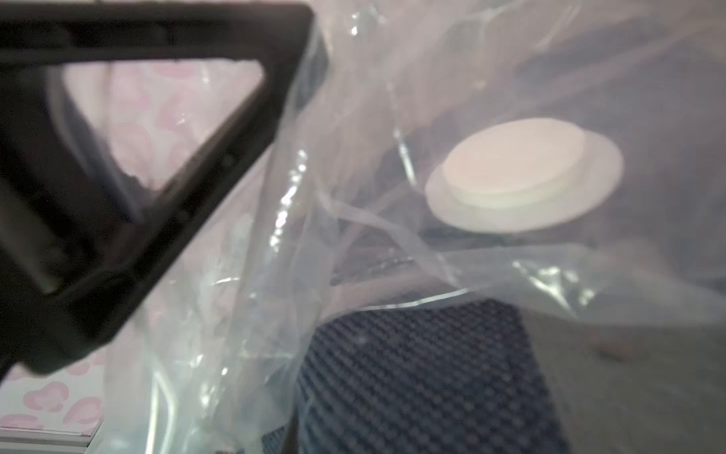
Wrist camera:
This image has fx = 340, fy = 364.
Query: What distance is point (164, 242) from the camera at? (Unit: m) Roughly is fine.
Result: 0.07 meters.
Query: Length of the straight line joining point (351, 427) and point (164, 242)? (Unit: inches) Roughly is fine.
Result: 2 inches.
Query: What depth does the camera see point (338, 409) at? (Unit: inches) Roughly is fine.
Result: 3 inches.
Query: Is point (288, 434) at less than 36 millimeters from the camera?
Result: No.
